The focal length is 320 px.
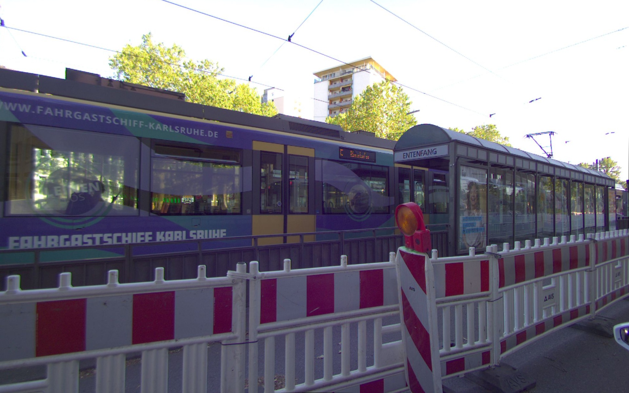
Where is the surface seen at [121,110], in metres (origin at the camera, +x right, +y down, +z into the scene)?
(-3.15, -1.37, 5.21)

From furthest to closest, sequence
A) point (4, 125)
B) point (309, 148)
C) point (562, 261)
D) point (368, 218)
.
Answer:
1. point (368, 218)
2. point (309, 148)
3. point (4, 125)
4. point (562, 261)

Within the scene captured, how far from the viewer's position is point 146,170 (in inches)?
212

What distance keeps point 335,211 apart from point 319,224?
1.81 feet

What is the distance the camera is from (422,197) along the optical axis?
9689 millimetres

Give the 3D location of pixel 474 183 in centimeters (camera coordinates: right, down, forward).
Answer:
(349, -32, 716)

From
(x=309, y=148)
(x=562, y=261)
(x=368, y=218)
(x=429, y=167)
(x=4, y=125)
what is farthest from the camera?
(x=429, y=167)

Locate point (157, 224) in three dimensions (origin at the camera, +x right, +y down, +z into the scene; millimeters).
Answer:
(-2703, 417, 5479)

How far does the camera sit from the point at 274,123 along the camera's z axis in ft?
23.0

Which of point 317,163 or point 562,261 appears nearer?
point 562,261

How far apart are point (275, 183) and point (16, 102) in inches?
163

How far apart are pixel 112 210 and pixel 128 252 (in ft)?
2.30

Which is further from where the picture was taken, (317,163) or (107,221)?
(317,163)

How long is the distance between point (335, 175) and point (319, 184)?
53 centimetres

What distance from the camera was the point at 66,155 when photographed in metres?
4.76

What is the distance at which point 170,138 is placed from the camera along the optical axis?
5576mm

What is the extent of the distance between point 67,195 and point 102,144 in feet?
2.90

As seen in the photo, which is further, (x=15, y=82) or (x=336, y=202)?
(x=336, y=202)

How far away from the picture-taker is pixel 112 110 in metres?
5.11

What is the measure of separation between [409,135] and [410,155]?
0.45 meters

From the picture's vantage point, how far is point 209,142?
599 centimetres

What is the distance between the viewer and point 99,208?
497 cm

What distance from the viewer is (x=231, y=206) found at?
245 inches
